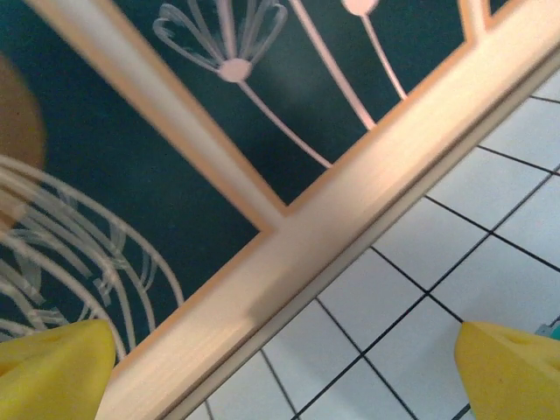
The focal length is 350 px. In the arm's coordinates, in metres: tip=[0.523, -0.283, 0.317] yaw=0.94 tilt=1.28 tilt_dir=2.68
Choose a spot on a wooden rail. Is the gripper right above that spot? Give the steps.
Wooden rail: at (350, 210)
Spot straight below the gripper: below the picture
Gap right in the picture ≈ -0.039 m
Gap up in the picture ≈ 0.290 m
Picture right, in the arm's axes = (cos(yaw), sin(yaw)) = (cos(0.94), sin(0.94)) = (0.590, 0.808)
Picture up, in the arm's axes = (-sin(yaw), cos(yaw)) = (-0.808, 0.590)
Move = gap right * picture right + gap up * picture up = -0.039 * (0.590, 0.808) + 0.290 * (-0.808, 0.590) = (-0.257, 0.140) m
Target = tip + move = (0.523, -0.283) + (-0.257, 0.140) = (0.266, -0.143) m
Length of the move = sqrt((-0.257)^2 + 0.140^2) = 0.293 m
Lined up (within 0.02 m)? 0.293 >= 0.02, so no
